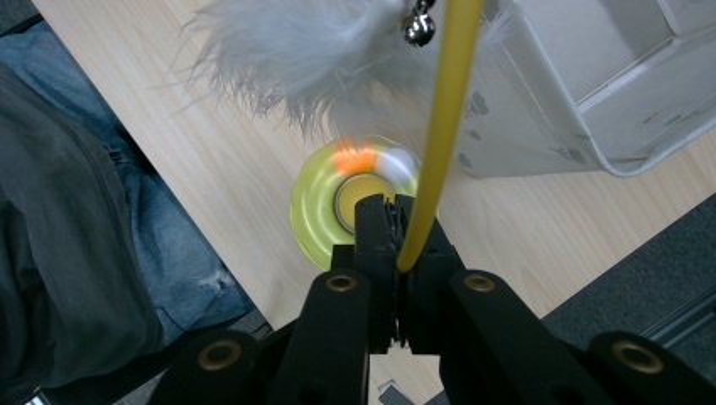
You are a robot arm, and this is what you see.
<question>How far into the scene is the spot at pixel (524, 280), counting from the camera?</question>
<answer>39.3 cm, roughly.</answer>
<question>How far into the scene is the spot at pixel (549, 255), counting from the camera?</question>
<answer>39.3 cm, roughly.</answer>
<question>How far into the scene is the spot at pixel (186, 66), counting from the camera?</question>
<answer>37.0 cm, roughly.</answer>
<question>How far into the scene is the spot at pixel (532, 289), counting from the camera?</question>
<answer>39.3 cm, roughly.</answer>
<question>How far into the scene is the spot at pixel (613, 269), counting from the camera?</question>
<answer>105.5 cm, roughly.</answer>
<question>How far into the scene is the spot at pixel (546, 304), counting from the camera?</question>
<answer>39.4 cm, roughly.</answer>
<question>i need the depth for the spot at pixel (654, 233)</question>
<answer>That's 39.8 cm.</answer>
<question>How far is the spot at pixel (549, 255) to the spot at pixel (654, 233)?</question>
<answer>Close to 12.0 cm.</answer>
